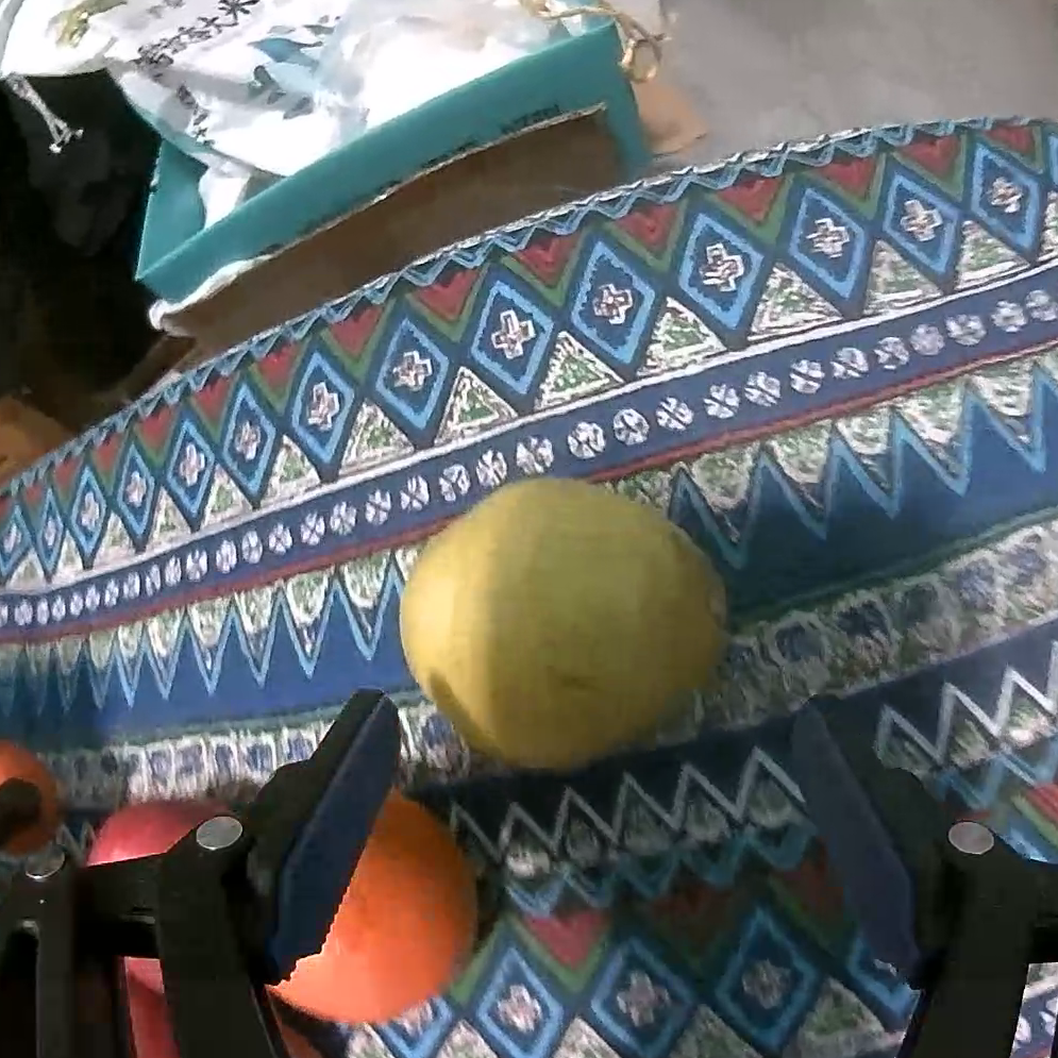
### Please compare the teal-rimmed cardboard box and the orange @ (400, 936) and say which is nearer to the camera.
The orange

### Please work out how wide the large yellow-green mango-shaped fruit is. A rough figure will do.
About 0.06 m

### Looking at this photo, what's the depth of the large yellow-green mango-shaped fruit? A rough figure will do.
About 0.13 m

